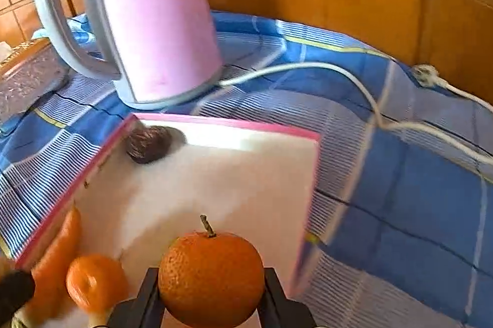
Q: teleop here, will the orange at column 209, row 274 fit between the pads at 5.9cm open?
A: yes
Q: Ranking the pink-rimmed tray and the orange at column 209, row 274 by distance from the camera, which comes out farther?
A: the pink-rimmed tray
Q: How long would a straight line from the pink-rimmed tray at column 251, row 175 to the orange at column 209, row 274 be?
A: 17.0cm
